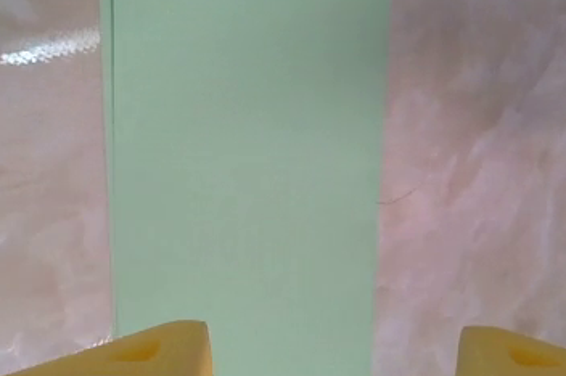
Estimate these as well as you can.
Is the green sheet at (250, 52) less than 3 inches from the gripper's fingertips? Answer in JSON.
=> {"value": false}
